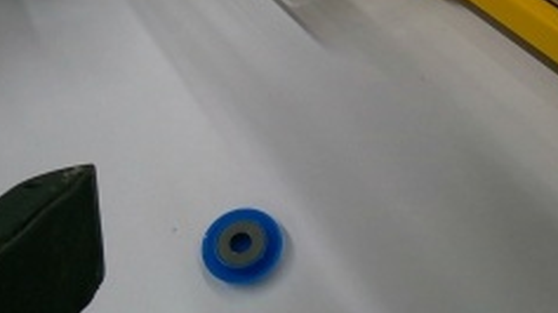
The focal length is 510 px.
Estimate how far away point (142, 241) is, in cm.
19.9
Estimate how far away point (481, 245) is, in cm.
18.3
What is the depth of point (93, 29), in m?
0.278
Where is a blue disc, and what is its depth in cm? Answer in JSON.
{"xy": [243, 241], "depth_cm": 19.0}
